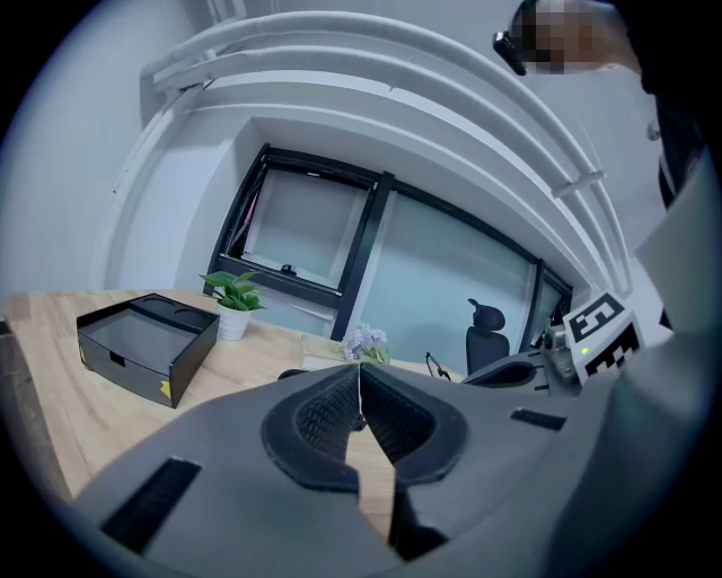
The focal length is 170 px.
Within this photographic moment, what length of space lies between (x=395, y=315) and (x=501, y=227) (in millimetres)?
1108

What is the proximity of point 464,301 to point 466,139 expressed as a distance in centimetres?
109.8

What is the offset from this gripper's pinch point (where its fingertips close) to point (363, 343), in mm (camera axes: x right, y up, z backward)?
(4, -118, -364)

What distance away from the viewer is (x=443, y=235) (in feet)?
3.73

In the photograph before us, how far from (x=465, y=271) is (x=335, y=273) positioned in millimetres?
971

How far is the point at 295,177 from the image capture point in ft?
3.56

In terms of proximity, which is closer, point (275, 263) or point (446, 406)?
point (446, 406)

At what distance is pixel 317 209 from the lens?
44.43 inches

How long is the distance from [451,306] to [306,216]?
124.2 cm

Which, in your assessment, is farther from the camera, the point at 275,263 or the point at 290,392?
the point at 275,263

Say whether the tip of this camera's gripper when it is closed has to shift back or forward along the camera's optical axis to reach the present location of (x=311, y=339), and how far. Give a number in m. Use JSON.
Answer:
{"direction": "forward", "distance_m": 0.424}

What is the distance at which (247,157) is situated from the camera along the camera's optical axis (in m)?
0.83

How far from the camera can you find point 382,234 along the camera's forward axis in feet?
3.60

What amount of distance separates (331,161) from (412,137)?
1.806 ft

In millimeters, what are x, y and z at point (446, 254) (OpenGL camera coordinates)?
(626, 216, -1144)

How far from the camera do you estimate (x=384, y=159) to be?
2.957ft

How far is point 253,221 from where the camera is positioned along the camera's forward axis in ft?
3.58

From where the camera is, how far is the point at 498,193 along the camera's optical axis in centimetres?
83.0

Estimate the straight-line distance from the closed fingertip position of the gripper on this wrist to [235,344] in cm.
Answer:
47.0

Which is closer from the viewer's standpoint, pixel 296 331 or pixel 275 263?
pixel 296 331

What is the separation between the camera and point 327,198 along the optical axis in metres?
1.12

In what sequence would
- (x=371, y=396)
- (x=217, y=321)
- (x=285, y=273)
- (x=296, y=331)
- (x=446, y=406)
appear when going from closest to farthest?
(x=446, y=406)
(x=371, y=396)
(x=217, y=321)
(x=296, y=331)
(x=285, y=273)

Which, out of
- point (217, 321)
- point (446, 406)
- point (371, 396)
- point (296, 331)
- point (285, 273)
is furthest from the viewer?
point (285, 273)

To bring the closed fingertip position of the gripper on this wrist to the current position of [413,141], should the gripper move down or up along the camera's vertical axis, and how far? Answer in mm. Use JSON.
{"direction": "up", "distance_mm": 861}

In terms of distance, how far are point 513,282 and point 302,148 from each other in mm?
2021

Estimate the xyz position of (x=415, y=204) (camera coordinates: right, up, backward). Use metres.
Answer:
(0.398, 0.566, -1.114)

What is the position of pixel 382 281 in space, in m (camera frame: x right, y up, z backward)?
(0.153, 0.018, -1.115)
